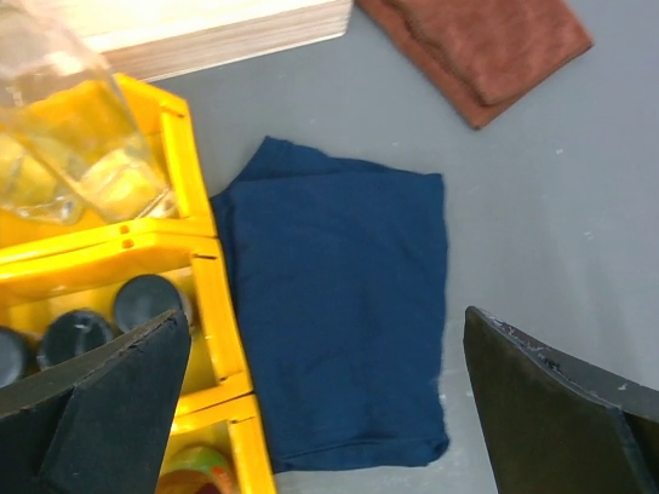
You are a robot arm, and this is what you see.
1. does pixel (482, 119) sit closer to the lens than pixel (102, 38) does
No.
2. What's the camera's distance to pixel (108, 369)?
About 9.6 centimetres.
3. Who is nearer to the camera, pixel (640, 369) or pixel (193, 409)?
Pixel (193, 409).
4. Range to pixel (510, 179)?
About 45.1 centimetres.
5. Pixel (528, 362): less than 5 centimetres from camera?
No.
